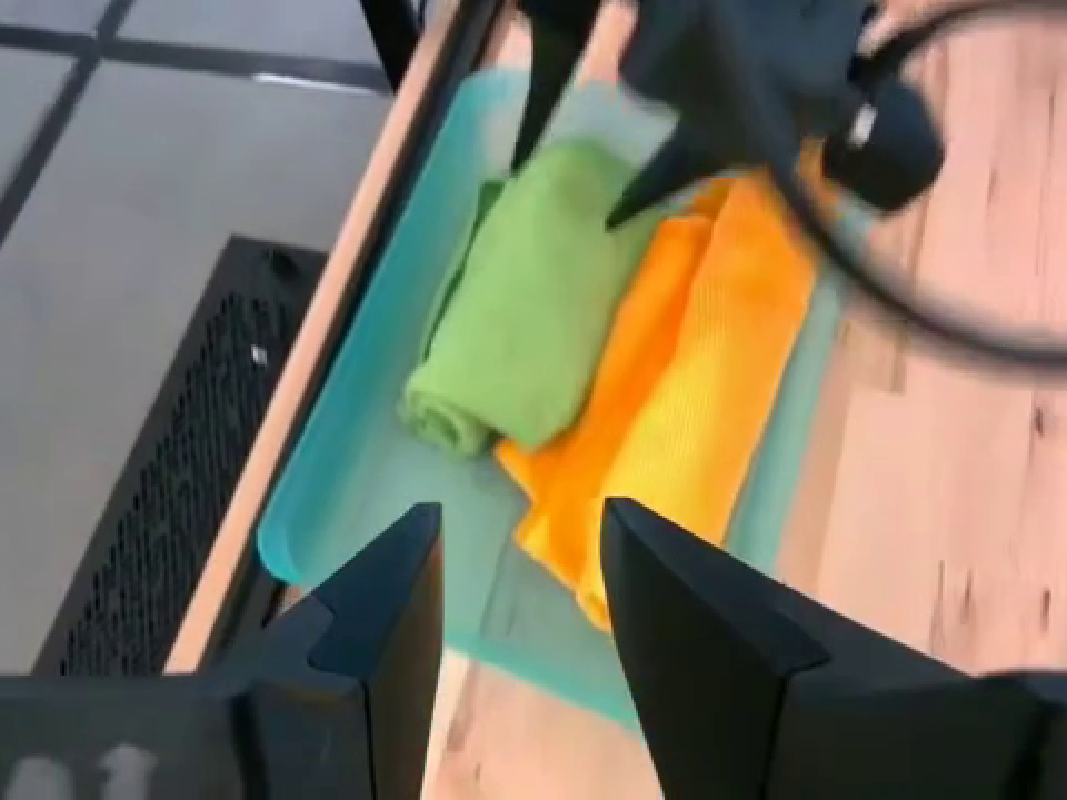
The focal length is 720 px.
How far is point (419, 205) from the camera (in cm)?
35.9
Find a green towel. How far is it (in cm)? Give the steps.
Position in the image: (541, 274)
Edges: (468, 454), (594, 146)
Apparent size = sqrt((594 - 468)^2 + (454 - 146)^2) = 333 px
Actual size ≈ 16.5 cm
Distance from the camera = focal length * actual size / apparent size = 720 * 16.5 / 333 = 35.7 cm
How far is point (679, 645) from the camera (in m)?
0.077
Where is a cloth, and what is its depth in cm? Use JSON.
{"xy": [659, 445], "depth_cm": 29.2}
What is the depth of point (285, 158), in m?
1.529
